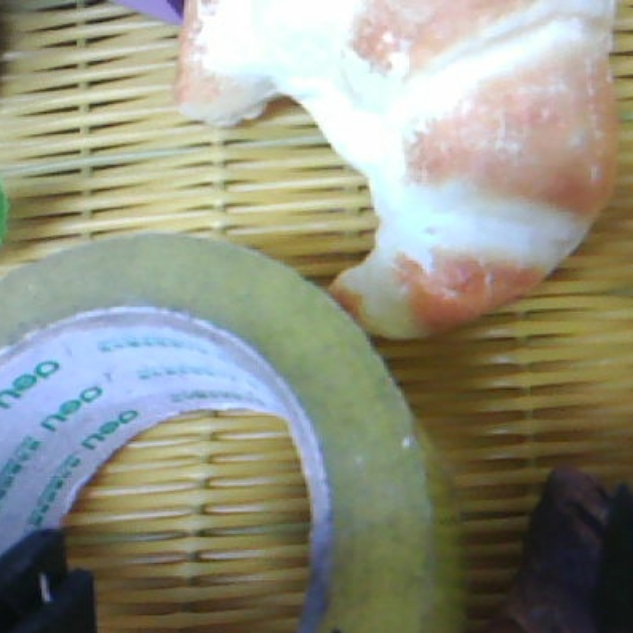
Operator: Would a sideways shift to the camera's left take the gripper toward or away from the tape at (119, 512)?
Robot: toward
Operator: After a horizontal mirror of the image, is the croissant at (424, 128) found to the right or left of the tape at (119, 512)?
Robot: left
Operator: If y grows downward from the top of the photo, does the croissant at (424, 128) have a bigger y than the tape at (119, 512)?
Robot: no
